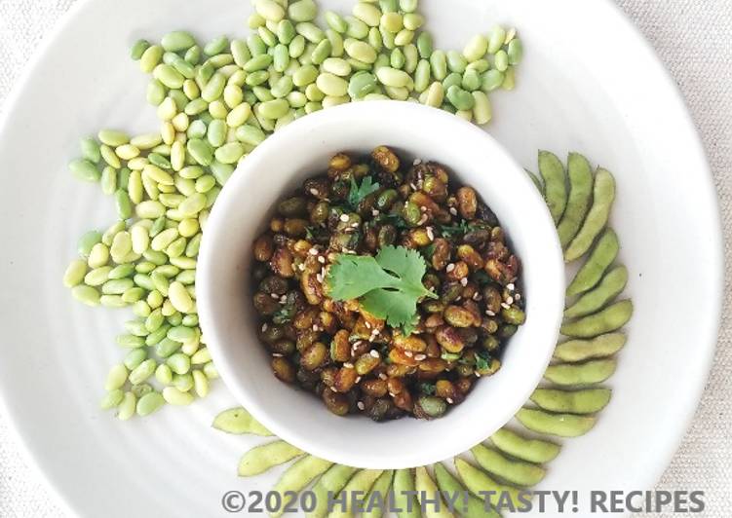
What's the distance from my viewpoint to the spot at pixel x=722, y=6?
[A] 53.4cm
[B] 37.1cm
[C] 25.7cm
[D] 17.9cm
A
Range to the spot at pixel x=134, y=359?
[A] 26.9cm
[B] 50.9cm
B
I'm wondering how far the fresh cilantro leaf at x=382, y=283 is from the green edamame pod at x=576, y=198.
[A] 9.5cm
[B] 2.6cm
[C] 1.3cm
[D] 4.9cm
A
